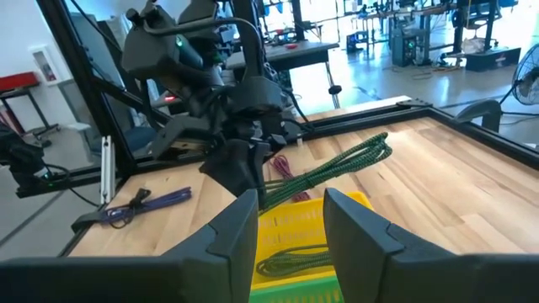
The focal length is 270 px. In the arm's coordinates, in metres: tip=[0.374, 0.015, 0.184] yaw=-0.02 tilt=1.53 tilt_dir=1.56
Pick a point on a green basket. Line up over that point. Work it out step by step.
Green basket: pixel (318, 290)
Where the gripper would land: below the picture
Offset right in the picture ~ 0.007 m
Offset up in the picture ~ 0.076 m
Picture right, in the arm's axes = (cos(yaw), sin(yaw)) = (cos(-0.02), sin(-0.02)) = (1.000, -0.020)
Picture up, in the arm's axes = (-sin(yaw), cos(yaw)) = (0.020, 1.000)
Move = offset right * picture right + offset up * picture up = 0.007 * (1.000, -0.020) + 0.076 * (0.020, 1.000) = (0.009, 0.076) m
Goal = tip + move = (0.374, 0.015) + (0.009, 0.076) = (0.383, 0.091) m
Distance to move = sqrt(0.009**2 + 0.076**2) = 0.077 m
Lined up before the move (within 0.02 m)? 0.077 >= 0.02, so no
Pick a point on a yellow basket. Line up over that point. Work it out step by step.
Yellow basket: pixel (290, 224)
Where the gripper would land: below the picture
Offset right in the picture ~ -0.010 m
Offset up in the picture ~ 0.187 m
Picture right, in the arm's axes = (cos(yaw), sin(yaw)) = (cos(-0.02), sin(-0.02)) = (1.000, -0.020)
Picture up, in the arm's axes = (-sin(yaw), cos(yaw)) = (0.020, 1.000)
Move = offset right * picture right + offset up * picture up = -0.010 * (1.000, -0.020) + 0.187 * (0.020, 1.000) = (-0.006, 0.187) m
Goal = tip + move = (0.374, 0.015) + (-0.006, 0.187) = (0.368, 0.202) m
Distance to move = sqrt((-0.006)**2 + 0.187**2) = 0.187 m
Lined up before the move (within 0.02 m)? 0.187 >= 0.02, so no
